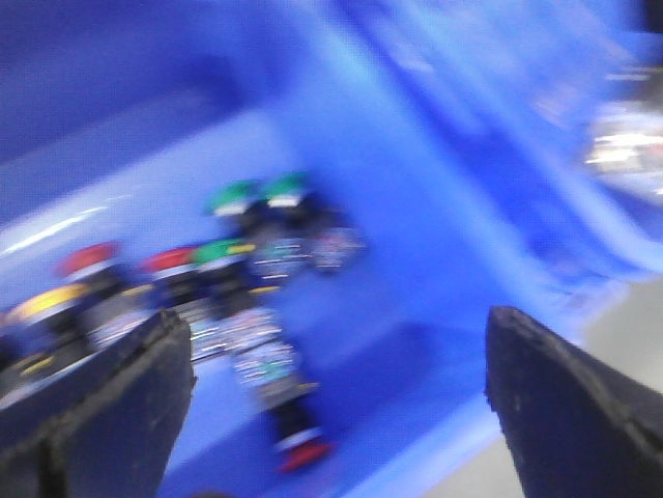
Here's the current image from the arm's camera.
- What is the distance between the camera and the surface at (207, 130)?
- Roughly 41.4 centimeters.
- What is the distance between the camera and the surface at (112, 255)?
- Roughly 34.9 centimeters.
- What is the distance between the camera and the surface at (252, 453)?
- Roughly 33.5 centimeters.
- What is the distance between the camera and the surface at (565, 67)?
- Roughly 49.1 centimeters.
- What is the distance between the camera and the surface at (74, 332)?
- Roughly 32.7 centimeters.
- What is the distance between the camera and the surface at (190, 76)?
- Roughly 41.8 centimeters.
